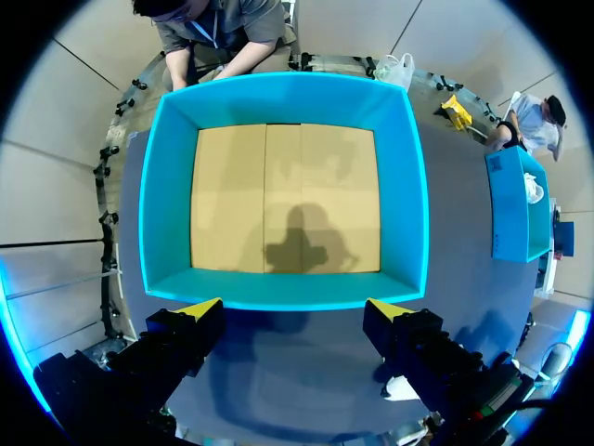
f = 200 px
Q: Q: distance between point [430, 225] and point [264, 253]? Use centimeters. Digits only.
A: 34.2
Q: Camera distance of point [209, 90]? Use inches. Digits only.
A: 8.5
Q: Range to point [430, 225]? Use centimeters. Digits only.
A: 34.5
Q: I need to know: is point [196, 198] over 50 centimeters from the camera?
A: Nope.
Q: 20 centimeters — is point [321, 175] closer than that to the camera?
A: Nope.
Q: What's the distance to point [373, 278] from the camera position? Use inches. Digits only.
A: 11.5
